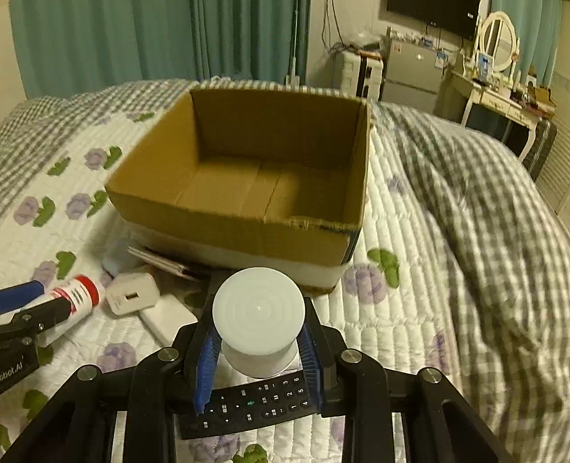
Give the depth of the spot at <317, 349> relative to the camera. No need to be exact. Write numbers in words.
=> Eight centimetres.
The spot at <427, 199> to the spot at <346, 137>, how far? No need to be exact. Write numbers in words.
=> Fourteen centimetres.
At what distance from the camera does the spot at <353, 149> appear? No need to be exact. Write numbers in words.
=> Thirty-three centimetres.
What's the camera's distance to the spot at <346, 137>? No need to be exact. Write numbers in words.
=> Thirty-two centimetres.
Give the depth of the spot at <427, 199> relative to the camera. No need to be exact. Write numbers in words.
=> Thirty-three centimetres.
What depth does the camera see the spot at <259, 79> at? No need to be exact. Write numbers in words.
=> Two hundred centimetres.
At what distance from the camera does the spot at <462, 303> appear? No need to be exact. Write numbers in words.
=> Twenty-three centimetres.
